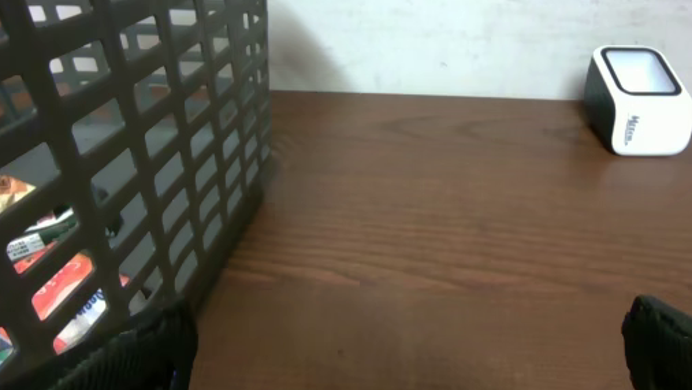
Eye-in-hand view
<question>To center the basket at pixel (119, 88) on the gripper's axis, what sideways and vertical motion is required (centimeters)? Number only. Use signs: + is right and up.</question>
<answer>(-11.2, 2.3)</answer>
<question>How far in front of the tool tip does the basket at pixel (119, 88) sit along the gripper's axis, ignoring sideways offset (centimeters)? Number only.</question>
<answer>9.8</answer>
